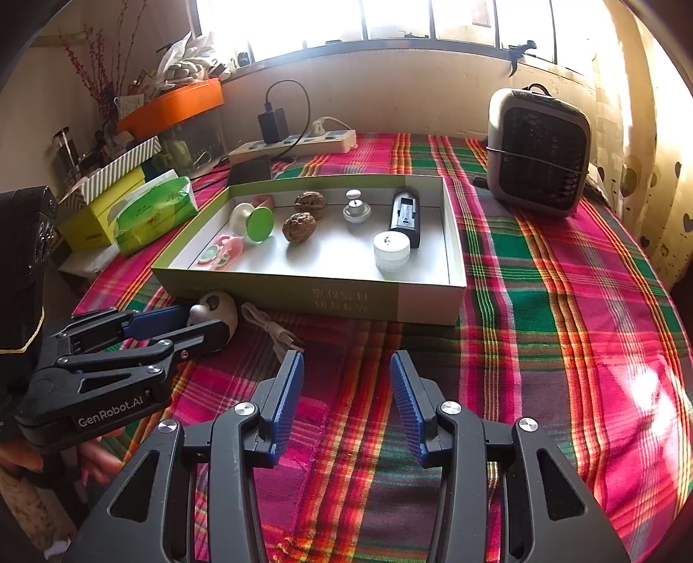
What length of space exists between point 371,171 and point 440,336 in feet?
0.85

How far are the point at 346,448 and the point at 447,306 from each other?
95mm

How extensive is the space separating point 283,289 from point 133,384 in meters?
0.11

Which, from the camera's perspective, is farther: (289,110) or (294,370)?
(289,110)

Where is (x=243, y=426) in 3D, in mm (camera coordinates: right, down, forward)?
(-31, 41, 70)

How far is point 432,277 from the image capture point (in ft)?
0.61

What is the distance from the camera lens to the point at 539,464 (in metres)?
0.05

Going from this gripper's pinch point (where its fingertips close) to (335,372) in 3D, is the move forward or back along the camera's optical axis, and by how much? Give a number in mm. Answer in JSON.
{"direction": "forward", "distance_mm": 19}

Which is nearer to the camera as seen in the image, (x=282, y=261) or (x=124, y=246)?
(x=282, y=261)

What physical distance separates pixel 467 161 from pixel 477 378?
35.1 cm

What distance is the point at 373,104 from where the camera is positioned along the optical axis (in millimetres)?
469

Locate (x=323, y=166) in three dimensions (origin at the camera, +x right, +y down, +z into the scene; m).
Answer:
(-0.030, -0.182, 0.360)

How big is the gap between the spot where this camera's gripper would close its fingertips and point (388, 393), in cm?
3.0

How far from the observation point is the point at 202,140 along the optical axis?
50.2cm

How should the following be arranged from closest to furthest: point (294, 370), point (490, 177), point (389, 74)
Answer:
point (294, 370)
point (490, 177)
point (389, 74)

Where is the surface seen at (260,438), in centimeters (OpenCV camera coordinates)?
(-2.6, 4.5, 6.9)

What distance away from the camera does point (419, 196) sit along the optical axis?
24.5cm

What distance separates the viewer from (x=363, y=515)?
91mm

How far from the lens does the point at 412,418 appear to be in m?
0.08

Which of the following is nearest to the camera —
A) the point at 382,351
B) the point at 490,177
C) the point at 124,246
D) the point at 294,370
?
the point at 294,370

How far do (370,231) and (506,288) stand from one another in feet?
0.41

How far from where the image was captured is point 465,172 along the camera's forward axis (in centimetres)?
31.8

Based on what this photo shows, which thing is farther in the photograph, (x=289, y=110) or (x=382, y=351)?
(x=289, y=110)

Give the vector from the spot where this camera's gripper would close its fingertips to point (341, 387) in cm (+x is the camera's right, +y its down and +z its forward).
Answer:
(-0.3, 1.7, 1.2)

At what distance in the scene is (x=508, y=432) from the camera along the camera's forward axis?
6.6 cm

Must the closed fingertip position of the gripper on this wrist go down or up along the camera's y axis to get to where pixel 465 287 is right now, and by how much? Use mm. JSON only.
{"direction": "up", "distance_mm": 38}

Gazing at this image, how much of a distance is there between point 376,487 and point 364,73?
2.087ft
